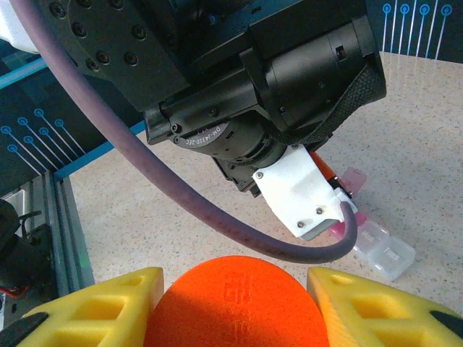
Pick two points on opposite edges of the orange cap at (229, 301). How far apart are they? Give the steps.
Actual size ≈ 4.2 cm
Edges: (160, 301), (313, 301)
Apparent size = 313 − 160 = 153 px
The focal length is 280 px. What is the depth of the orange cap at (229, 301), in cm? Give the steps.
Distance = focal length × actual size ÷ apparent size = 280 × 4.2 ÷ 153 = 7.7 cm
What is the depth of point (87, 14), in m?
0.117
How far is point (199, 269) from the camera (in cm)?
8.2
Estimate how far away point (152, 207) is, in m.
0.473
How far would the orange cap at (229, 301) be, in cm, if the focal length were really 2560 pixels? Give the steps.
Distance = focal length × actual size ÷ apparent size = 2560 × 4.2 ÷ 153 = 70.3 cm
